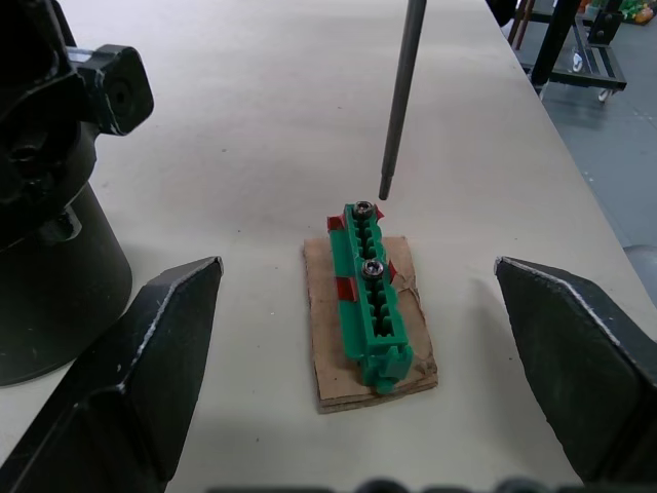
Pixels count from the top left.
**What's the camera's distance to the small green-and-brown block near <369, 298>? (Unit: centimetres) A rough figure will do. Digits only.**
9

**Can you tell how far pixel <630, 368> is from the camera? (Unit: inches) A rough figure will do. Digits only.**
2

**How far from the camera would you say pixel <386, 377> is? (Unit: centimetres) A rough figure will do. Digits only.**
8

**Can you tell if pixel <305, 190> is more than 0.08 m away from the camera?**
Yes.

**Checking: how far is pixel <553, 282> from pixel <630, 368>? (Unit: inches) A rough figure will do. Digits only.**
1

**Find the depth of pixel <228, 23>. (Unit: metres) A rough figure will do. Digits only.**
0.26

